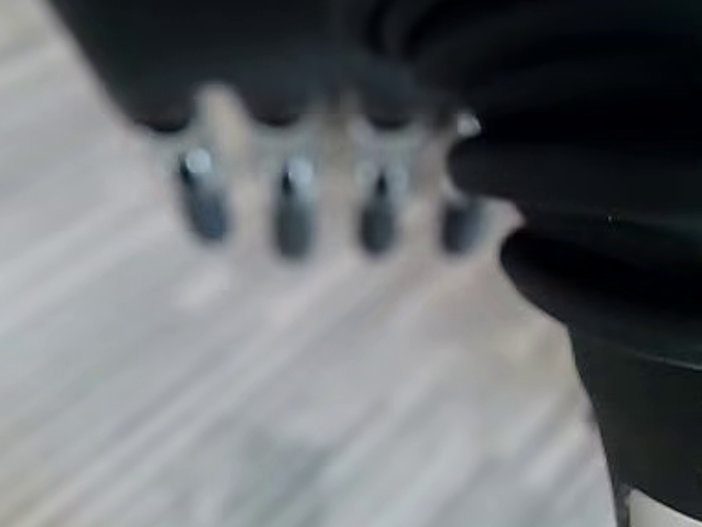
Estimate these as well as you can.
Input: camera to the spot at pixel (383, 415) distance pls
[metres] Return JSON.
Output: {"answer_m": 0.614}
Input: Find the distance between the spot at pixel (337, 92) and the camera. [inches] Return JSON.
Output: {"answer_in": 2.9}
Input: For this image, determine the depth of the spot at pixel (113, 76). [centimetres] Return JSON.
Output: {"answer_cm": 7.8}
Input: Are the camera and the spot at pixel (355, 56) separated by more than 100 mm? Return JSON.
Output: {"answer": false}
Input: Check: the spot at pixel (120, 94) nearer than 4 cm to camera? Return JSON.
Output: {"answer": false}
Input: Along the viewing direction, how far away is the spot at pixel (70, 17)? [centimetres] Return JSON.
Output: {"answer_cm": 7.2}
